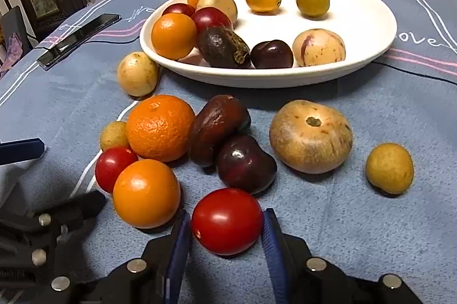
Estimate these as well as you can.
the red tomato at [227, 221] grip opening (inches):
1.2
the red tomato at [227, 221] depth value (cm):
10.3
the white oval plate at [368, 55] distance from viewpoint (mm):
144
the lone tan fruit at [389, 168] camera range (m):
0.110
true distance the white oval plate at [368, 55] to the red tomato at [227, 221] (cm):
13.9
